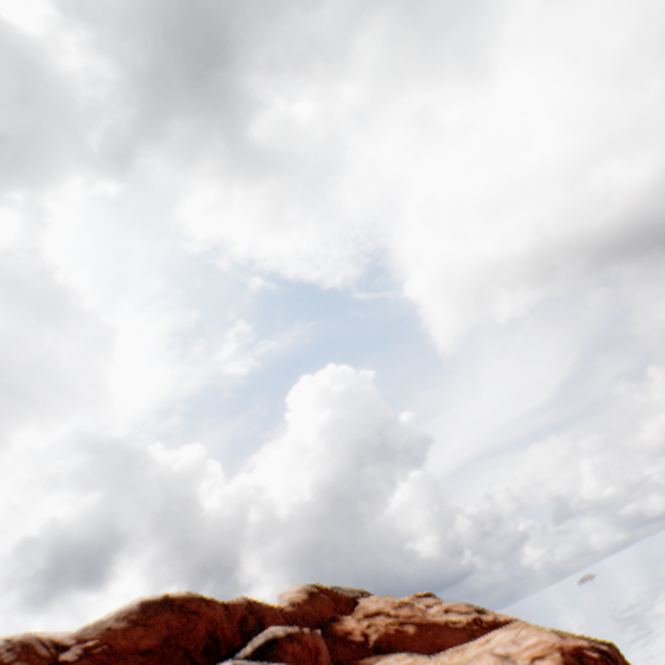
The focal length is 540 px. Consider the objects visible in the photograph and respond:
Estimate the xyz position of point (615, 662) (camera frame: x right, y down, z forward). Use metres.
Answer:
(11.60, 13.69, 22.24)

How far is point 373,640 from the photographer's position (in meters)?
31.4

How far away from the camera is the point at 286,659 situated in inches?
918

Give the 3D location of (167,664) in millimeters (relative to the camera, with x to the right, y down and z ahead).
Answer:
(-6930, 14364, 23825)

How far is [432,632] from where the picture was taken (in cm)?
3409

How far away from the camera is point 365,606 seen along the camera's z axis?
35910mm

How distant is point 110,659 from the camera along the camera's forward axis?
22.7 m

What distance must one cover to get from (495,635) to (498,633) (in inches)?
7.2

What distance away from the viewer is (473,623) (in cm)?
3567

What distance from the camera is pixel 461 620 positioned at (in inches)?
1414

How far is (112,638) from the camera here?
77.3ft

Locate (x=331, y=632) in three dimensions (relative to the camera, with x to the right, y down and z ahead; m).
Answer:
(0.06, 17.42, 31.55)

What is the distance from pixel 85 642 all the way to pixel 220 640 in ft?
19.0

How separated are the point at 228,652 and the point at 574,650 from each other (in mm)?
15016

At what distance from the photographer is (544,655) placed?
2152cm
